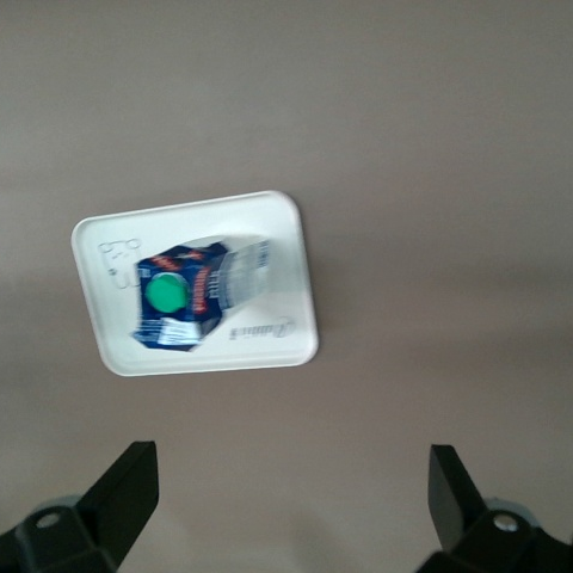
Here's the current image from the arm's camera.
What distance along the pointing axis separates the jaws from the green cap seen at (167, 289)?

24.0 cm

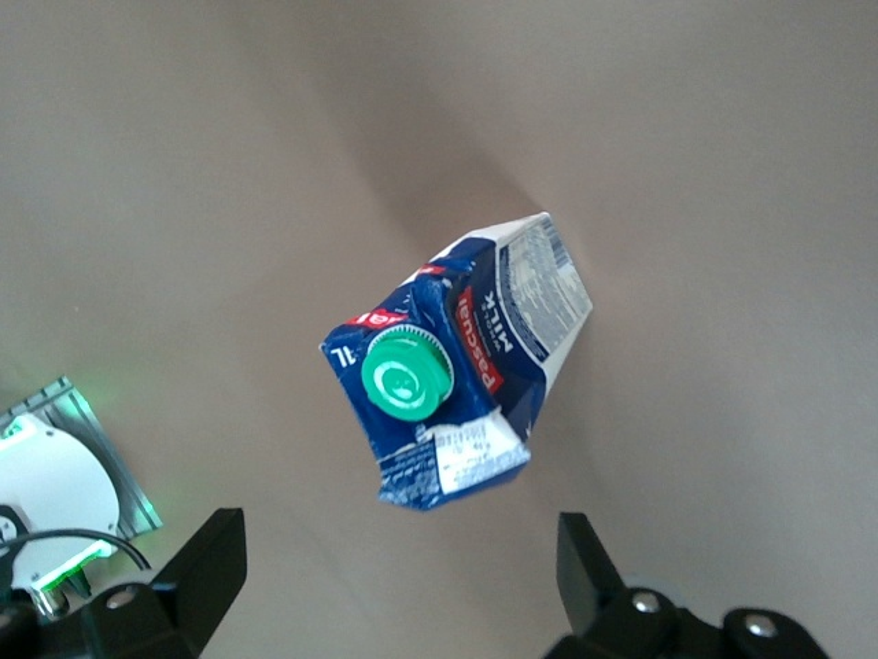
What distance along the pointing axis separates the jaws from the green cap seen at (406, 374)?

2.0 cm

